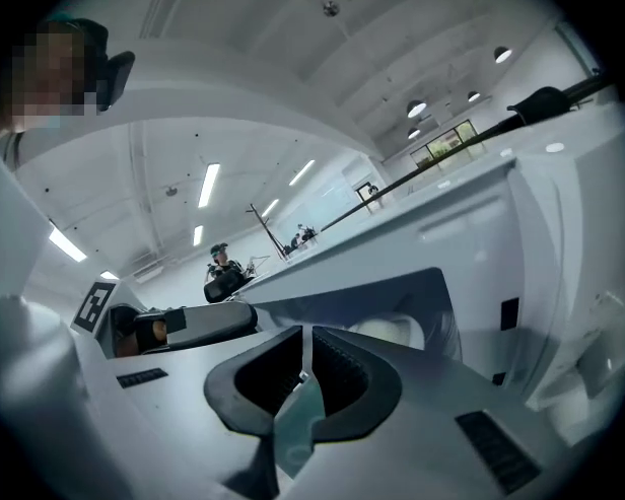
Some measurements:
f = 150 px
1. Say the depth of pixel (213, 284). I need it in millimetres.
1050 millimetres
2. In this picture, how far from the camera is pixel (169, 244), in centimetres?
349.7 centimetres
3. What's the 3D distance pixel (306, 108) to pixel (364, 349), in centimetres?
223.5 centimetres
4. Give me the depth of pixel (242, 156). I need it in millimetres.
2943 millimetres
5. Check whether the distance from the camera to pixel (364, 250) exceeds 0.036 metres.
yes
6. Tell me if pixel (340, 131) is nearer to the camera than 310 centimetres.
yes
